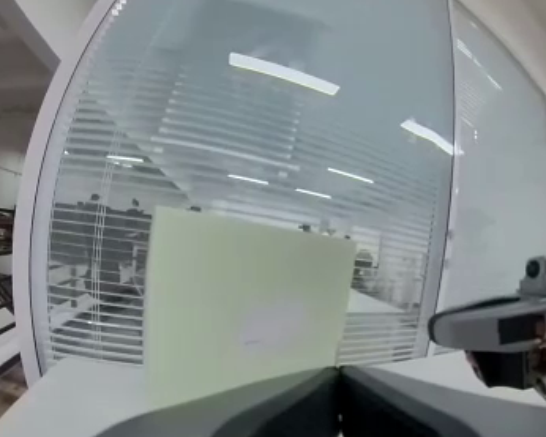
[INFO] distance from camera to the spot at pixel column 272, row 103: 547 mm
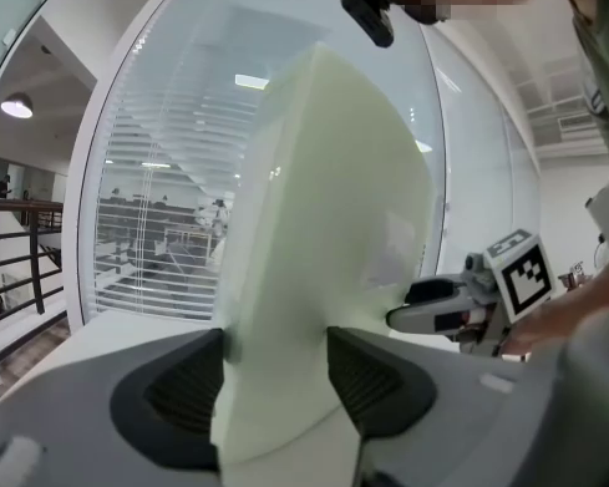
[INFO] distance from camera to the spot at pixel column 160, row 274: 340 mm
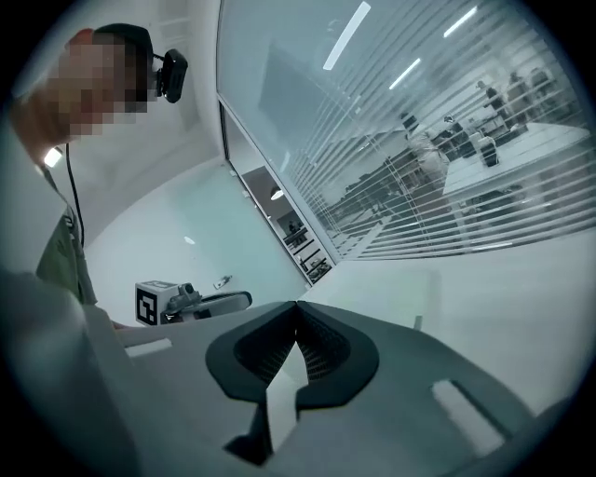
[INFO] distance from camera to the spot at pixel column 283, row 201: 4069 mm
